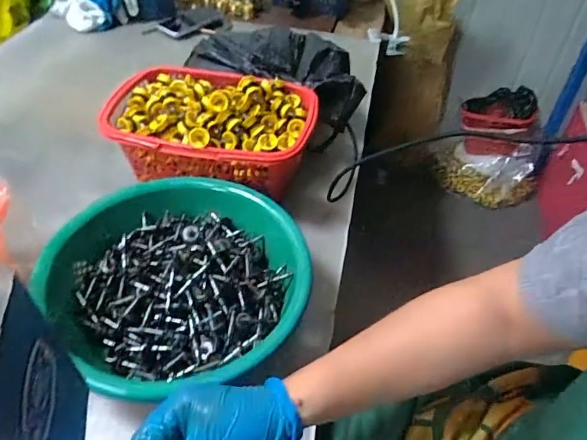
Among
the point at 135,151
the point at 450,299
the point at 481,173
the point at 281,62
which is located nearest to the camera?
the point at 450,299

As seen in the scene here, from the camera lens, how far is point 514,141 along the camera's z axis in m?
1.426

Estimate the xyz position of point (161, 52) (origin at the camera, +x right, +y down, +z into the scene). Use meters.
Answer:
(-0.276, -0.351, 0.987)

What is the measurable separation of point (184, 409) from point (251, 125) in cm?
39.2

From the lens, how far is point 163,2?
104.3 centimetres

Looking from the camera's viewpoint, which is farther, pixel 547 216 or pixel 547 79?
pixel 547 79

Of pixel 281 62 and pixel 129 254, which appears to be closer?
pixel 129 254

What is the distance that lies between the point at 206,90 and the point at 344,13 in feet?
2.219

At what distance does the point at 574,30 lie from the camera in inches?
67.44

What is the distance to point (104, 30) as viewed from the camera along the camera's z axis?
1017 mm

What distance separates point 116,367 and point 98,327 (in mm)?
49

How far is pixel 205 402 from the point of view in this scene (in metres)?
0.335

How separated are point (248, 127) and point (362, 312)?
4.001 ft

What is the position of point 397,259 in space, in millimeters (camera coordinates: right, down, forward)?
(372, 142, 1664)

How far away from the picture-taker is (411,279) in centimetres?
168.3

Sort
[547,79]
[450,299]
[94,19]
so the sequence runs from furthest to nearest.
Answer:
[547,79], [94,19], [450,299]

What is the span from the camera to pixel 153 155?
0.607 meters

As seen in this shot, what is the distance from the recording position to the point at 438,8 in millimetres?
1228

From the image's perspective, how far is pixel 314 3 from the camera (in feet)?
3.724

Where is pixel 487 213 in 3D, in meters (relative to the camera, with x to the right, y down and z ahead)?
(0.643, -0.022, 1.542)

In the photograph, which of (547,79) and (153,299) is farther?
(547,79)

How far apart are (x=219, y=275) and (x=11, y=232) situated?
0.262 m

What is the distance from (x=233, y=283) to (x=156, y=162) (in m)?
0.216
